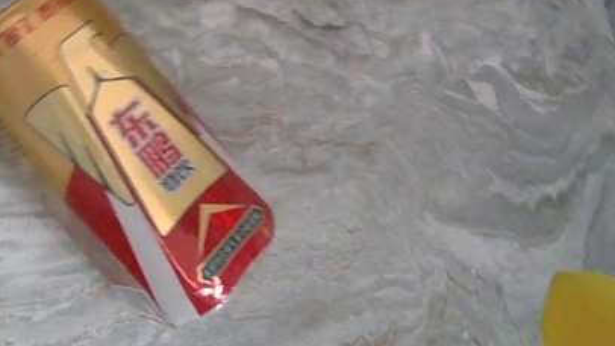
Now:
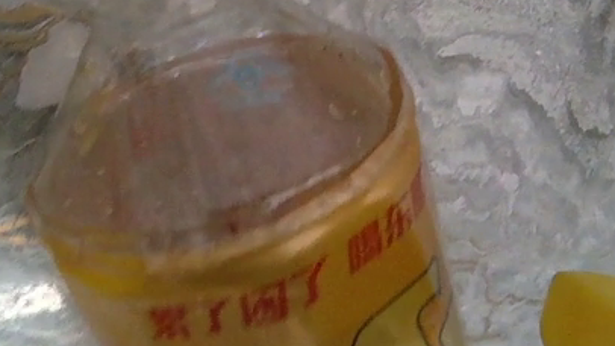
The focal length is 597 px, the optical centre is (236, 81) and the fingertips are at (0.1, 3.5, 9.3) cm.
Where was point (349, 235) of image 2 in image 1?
[36, 7]
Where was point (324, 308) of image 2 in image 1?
[36, 34]
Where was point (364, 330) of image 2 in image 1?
[61, 45]
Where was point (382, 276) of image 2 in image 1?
[61, 23]
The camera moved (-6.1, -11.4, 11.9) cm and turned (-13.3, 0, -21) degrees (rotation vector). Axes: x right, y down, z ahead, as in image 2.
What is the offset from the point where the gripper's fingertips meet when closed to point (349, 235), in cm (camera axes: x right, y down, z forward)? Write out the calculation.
Same point in image 1: (36, 7)
Lens distortion: small
Corrected for the turn = (36, 7) rotated by (13.3, 0, 21) degrees = (91, -211)
Shift in y = -211 − 235 = -446 px
Pixels from centre = -211 − 81 = -292 px
Depth = (focal length × move down − pixels from centre × move ahead) / shift = (597 × (-11.4) − (-292) × 11.9) / (-446) = (-6805.8 − (-3474.8)) / (-446) = -3331 / (-446) = 7.5 cm
Right of the camera = (x − centre x) × depth / focal length = (349 − 236) × 7.5 / 597 = 1.4 cm
Down from the camera = (y − centre y) × depth / focal length = (235 − 81) × 7.5 / 597 = 1.9 cm
From the fingertips = (right, down, depth) − fingertips = (1.4, 1.9, 7.5) − (0.1, 3.5, 9.3) = (1.3, -1.6, -1.8) cm
If I closed now, would that point be between the fingertips? no
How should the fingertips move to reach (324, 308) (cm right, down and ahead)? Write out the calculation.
Same point in image 1: (36, 34)
Lens distortion: small
Corrected for the turn = (36, 34) rotated by (13.3, 0, 21) degrees = (82, -182)
Shift in y = -182 − 308 = -490 px
Pixels from centre = -182 − 81 = -263 px
Depth = (focal length × move down − pixels from centre × move ahead) / shift = (597 × (-11.4) − (-263) × 11.9) / (-490) = (-6805.8 − (-3129.7)) / (-490) = -3676.1 / (-490) = 7.5 cm
Right of the camera = (x − centre x) × depth / focal length = (324 − 236) × 7.5 / 597 = 1.1 cm
Down from the camera = (y − centre y) × depth / focal length = (308 − 81) × 7.5 / 597 = 2.9 cm
From the fingertips = (right, down, depth) − fingertips = (1.1, 2.9, 7.5) − (0.1, 3.5, 9.3) = (1.0, -0.6, -1.8) cm
If I closed now, would that point be between the fingertips? maybe
